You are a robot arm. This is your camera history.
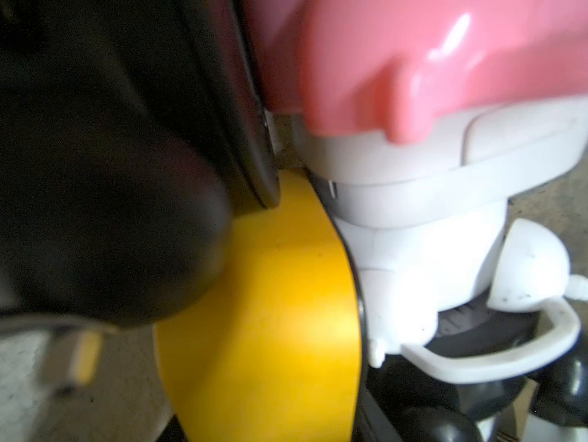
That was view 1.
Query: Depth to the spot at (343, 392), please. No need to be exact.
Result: ~6 cm
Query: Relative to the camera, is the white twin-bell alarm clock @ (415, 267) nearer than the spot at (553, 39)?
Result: nope
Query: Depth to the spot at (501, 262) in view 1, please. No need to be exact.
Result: ~9 cm
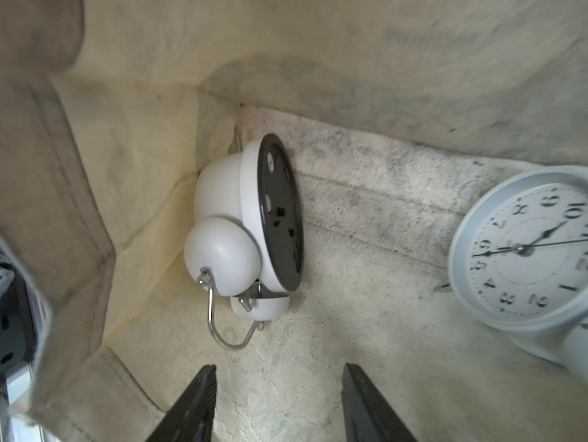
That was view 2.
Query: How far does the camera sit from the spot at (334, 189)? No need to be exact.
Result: ~26 cm
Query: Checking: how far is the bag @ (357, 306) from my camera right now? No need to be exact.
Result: ~23 cm
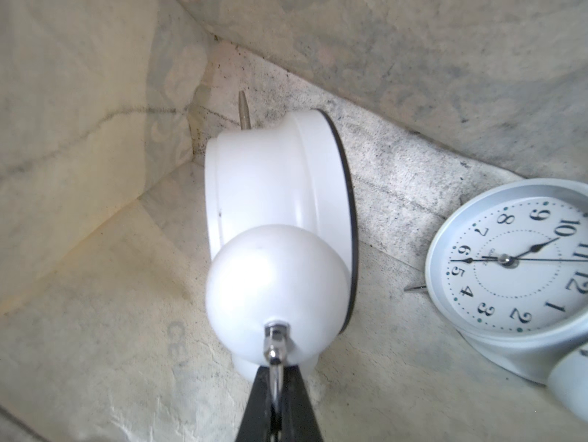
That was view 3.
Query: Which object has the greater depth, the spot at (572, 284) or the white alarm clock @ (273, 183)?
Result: the spot at (572, 284)
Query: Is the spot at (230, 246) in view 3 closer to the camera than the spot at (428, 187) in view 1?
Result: nope
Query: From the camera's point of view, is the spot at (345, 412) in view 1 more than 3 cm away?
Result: yep
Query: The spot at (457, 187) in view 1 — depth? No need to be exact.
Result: ~6 cm
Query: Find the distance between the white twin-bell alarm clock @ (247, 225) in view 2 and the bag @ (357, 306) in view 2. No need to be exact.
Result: ~14 cm
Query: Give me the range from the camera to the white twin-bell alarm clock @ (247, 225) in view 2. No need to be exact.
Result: ~16 cm
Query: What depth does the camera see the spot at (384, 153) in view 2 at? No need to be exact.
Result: ~24 cm
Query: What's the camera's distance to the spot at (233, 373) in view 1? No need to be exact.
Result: ~6 cm
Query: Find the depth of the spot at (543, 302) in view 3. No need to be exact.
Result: ~14 cm
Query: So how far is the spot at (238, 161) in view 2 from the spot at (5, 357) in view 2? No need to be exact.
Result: ~28 cm
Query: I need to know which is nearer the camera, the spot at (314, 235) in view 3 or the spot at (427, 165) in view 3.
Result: the spot at (314, 235) in view 3
